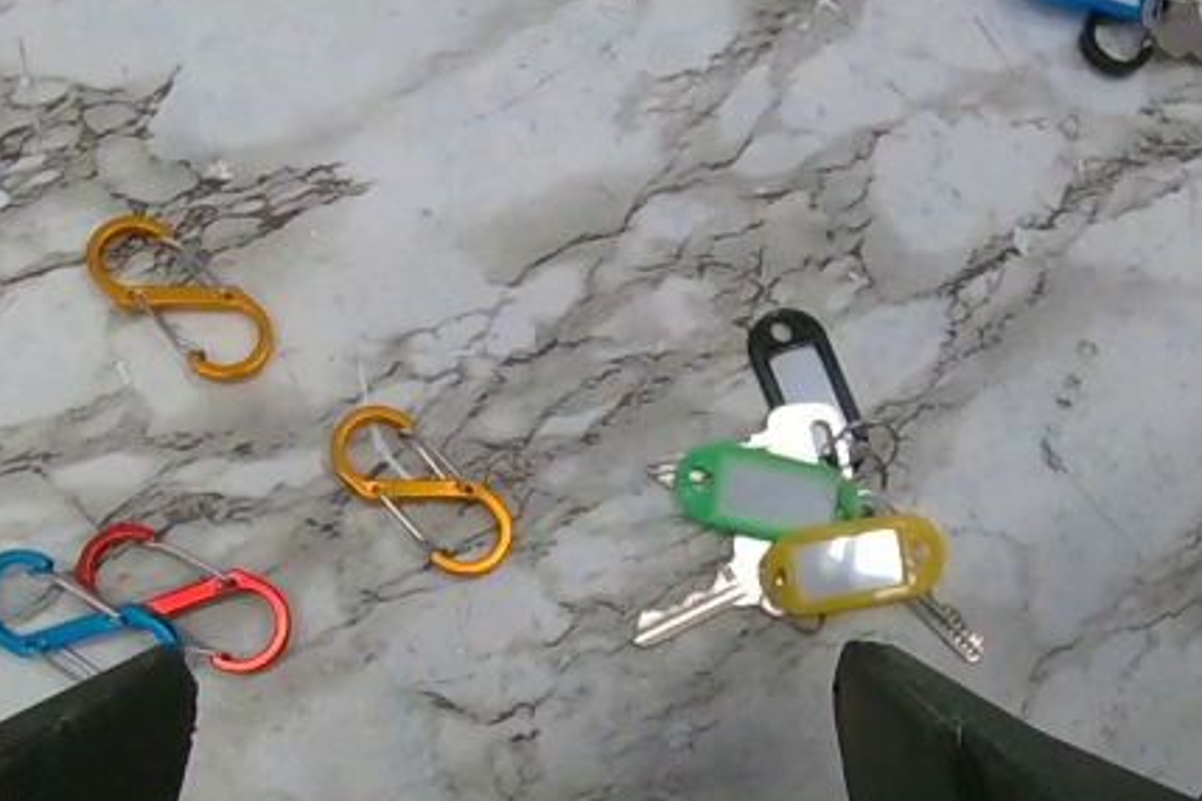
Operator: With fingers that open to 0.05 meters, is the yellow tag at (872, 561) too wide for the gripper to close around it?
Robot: no
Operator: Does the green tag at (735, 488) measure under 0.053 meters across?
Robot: yes
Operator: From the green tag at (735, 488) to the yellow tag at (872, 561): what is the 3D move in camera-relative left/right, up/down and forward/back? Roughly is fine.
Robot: 0.04 meters to the right; 0.02 meters down; 0.00 meters forward
